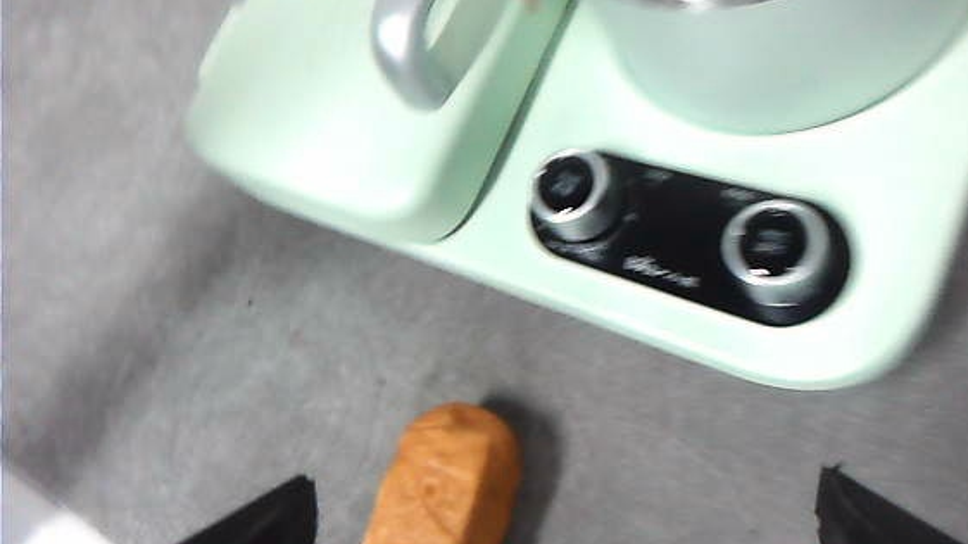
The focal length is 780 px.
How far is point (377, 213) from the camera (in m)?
0.336
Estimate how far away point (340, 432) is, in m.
0.403
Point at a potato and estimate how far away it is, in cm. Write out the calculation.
Location: (439, 522)
Endpoints: (379, 494), (503, 536)
Size in pixels = sqrt((503 - 379)^2 + (536 - 494)^2) = 131 px
Real size: about 5.6 cm
Distance from the camera = focal length * real size / size in pixels = 780 * 5.6 / 131 = 33.3 cm
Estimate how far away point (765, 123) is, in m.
0.296
